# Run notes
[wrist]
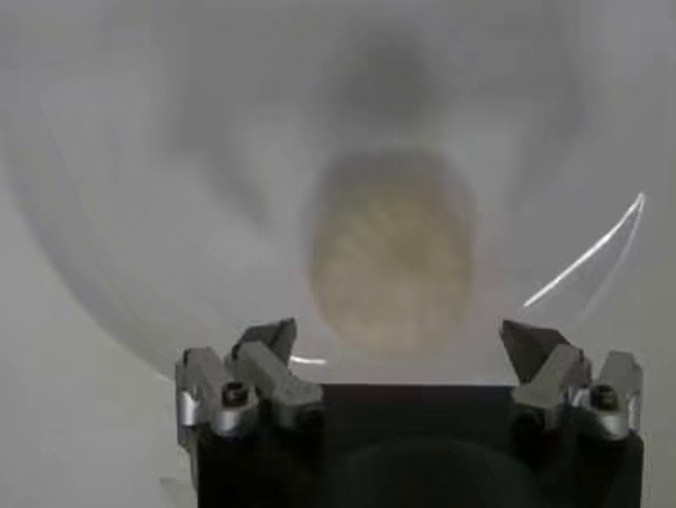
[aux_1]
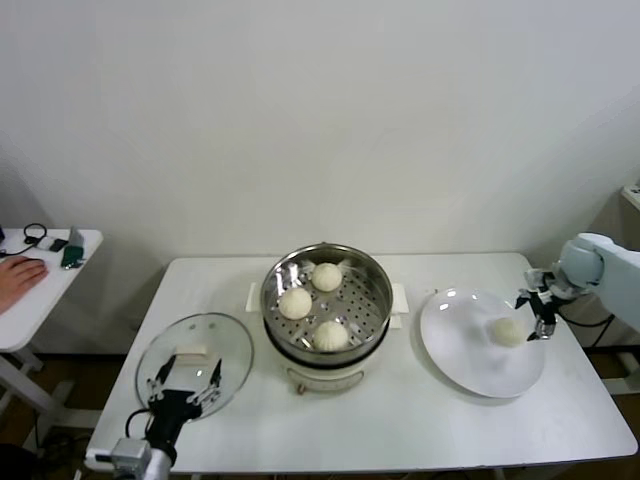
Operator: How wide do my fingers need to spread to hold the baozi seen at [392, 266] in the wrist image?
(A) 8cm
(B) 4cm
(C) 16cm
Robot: (A) 8cm
